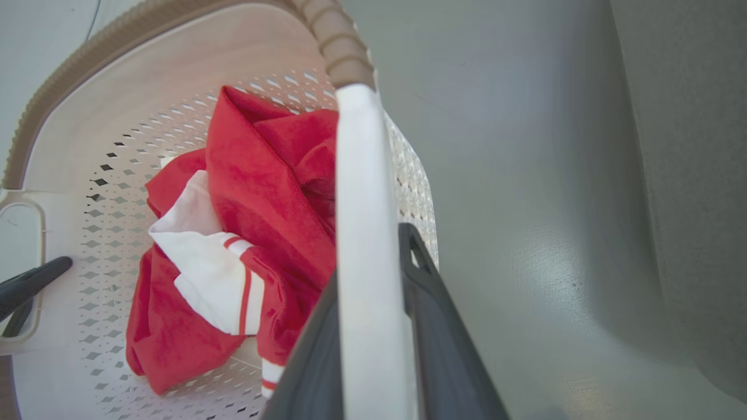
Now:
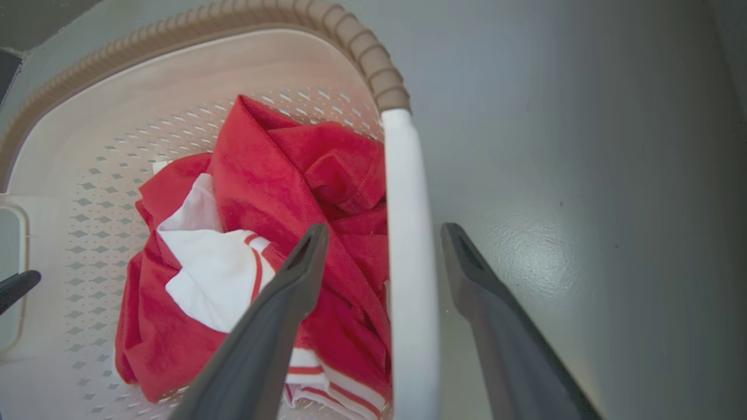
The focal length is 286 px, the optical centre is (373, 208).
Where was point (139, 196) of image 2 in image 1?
[147, 192]
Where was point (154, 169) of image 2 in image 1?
[161, 165]
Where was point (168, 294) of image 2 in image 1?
[176, 289]
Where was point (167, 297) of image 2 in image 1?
[176, 292]
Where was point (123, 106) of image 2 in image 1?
[129, 102]
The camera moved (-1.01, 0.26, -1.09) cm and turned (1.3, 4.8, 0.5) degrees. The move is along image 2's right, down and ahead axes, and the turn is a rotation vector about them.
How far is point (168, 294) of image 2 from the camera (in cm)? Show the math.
In image 1: (176, 289)
Lens distortion: small
With the camera's turn undone = (176, 289) rotated by (-1.3, -4.8, -0.5) degrees = (138, 304)
Parallax in x = 138 - 168 = -30 px
Pixels from centre = 138 - 373 = -235 px
Depth = (focal length * move right - pixels from centre * move ahead) / parallax = (286 * (-1.01) - (-235) * (-1.09)) / (-30) = (-288.86 - 256.15) / (-30) = -545.01 / (-30) = 18.2 cm
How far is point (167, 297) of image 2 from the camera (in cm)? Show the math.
In image 1: (176, 292)
Lens distortion: small
With the camera's turn undone = (176, 292) rotated by (-1.3, -4.8, -0.5) degrees = (138, 307)
Parallax in x = 138 - 167 = -29 px
Pixels from centre = 138 - 373 = -235 px
Depth = (focal length * move right - pixels from centre * move ahead) / parallax = (286 * (-1.01) - (-235) * (-1.09)) / (-29) = (-288.86 - 256.15) / (-29) = -545.01 / (-29) = 18.8 cm
